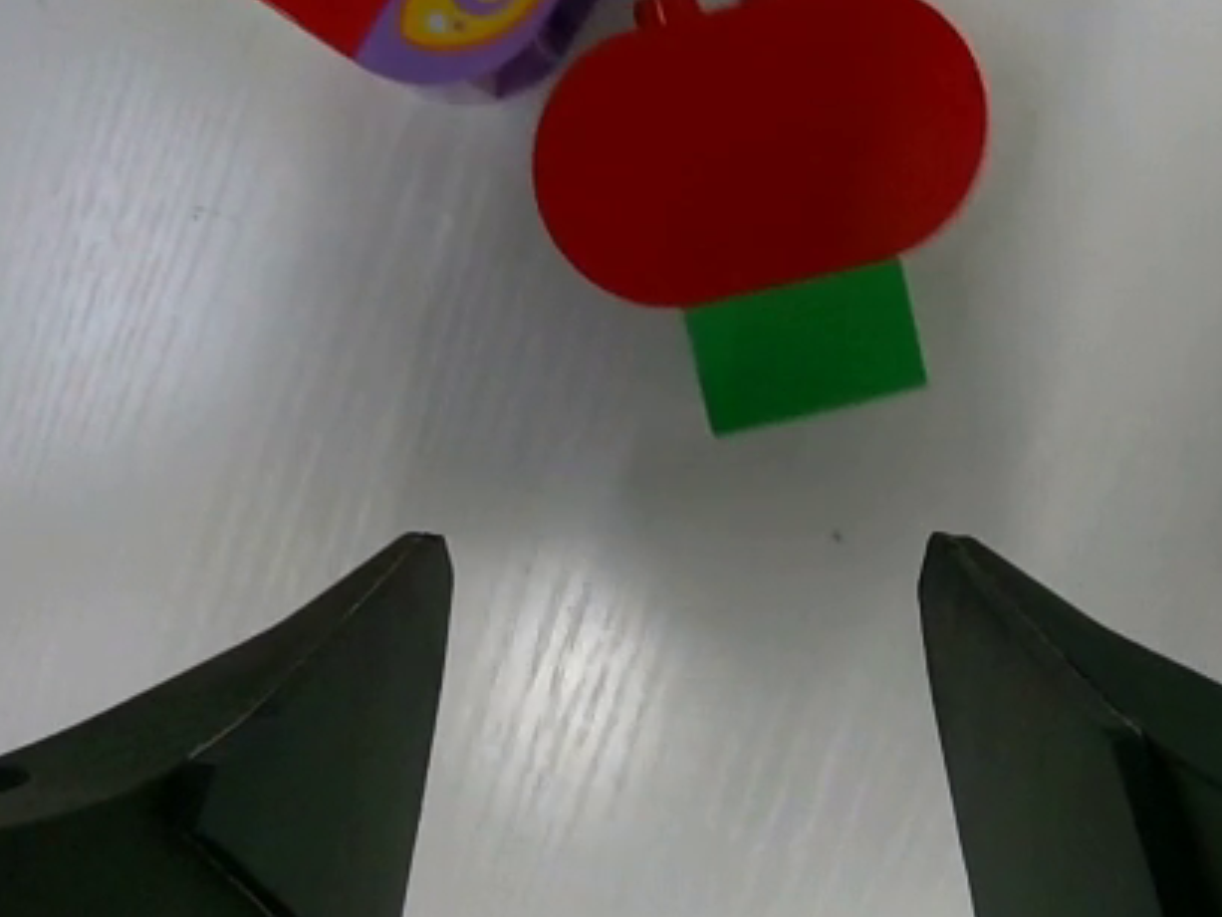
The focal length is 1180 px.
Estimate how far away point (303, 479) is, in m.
0.198
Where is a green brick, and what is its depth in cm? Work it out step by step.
Location: (823, 344)
Endpoints: (701, 374), (913, 322)
Size in pixels = sqrt((913 - 701)^2 + (374 - 322)^2) = 218 px
True size ≈ 3.1 cm
Distance from the camera = focal length * true size / size in pixels = 1180 * 3.1 / 218 = 16.8 cm
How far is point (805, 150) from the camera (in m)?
0.160
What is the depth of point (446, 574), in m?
0.189
